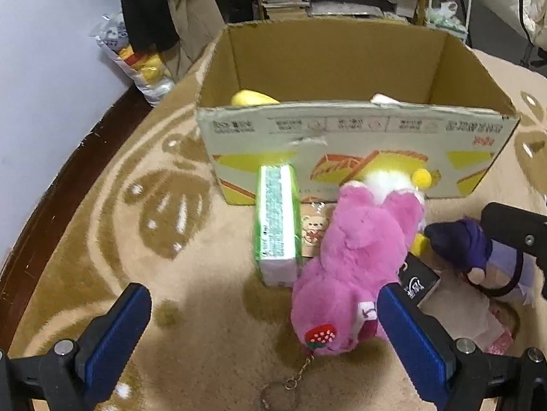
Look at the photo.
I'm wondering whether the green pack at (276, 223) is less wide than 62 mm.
Yes
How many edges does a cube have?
A cube has 12 edges.
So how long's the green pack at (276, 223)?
About 86 mm.
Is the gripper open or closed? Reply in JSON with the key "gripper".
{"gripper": "open"}
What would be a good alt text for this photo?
A robot gripper reaches toward a pink plush toy and other small items in front of an open box on a patterned blanket.
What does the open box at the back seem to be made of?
It seems to be made of cardboard.
